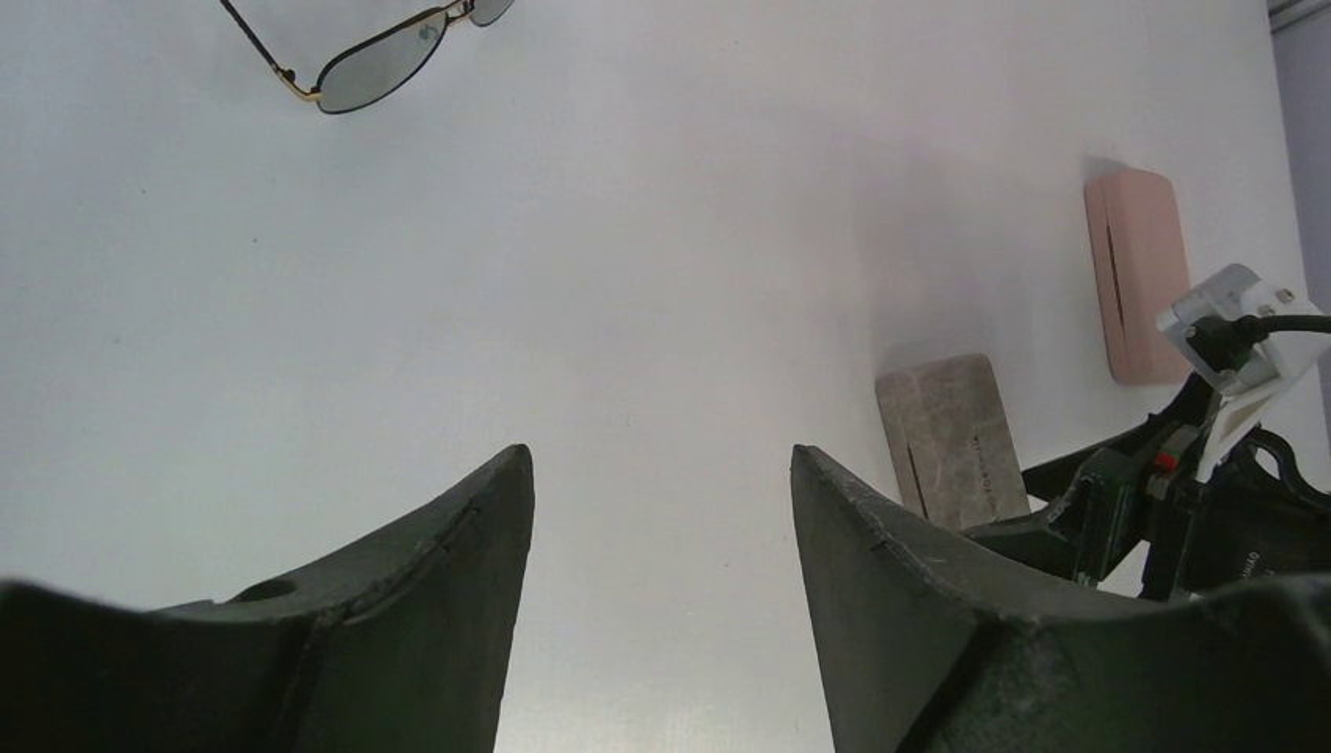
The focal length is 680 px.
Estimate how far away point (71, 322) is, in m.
0.241
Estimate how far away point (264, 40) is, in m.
0.282
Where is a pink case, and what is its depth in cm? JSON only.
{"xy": [1143, 283], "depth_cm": 48.7}
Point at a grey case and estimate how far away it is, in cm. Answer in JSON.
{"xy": [940, 400], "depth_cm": 37.6}
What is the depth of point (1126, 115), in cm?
56.1
